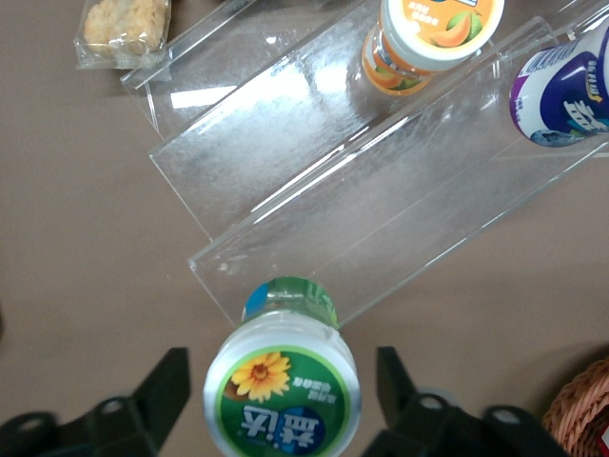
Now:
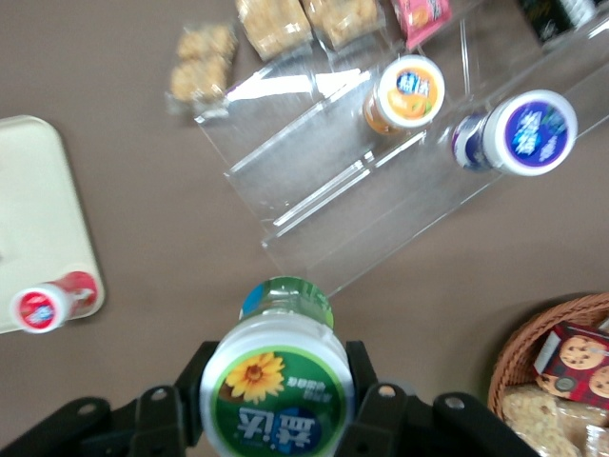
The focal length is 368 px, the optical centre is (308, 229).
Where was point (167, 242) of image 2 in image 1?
[87, 255]
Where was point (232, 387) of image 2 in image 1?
moved
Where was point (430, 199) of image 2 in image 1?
[471, 193]
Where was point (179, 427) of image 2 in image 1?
on the gripper
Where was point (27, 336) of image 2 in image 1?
out of view
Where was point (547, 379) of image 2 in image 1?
out of view
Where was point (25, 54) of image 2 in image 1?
out of view
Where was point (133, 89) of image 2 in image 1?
[37, 40]
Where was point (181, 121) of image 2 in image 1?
[105, 87]
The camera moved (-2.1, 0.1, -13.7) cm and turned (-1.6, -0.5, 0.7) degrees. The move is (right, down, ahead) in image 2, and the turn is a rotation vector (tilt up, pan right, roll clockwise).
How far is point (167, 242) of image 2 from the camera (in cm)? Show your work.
Same point in image 1: (87, 255)
Lens distortion: small
With the camera's turn undone = (87, 255) rotated by (1.6, 0.5, -0.7) degrees = (92, 247)
Shift in x = 92 − 167 = -75 px
Pixels from centre = 92 − 308 = -216 px
Depth = (focal length × move right − pixels from centre × move ahead) / shift = (368 × (-2.1) − (-216) × (-13.7)) / (-75) = (-772.8 − 2959.2) / (-75) = -3732 / (-75) = 49.8 cm
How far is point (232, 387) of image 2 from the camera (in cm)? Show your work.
Same point in image 1: it moved, so can't triangulate
Depth ≈ 12.1 cm
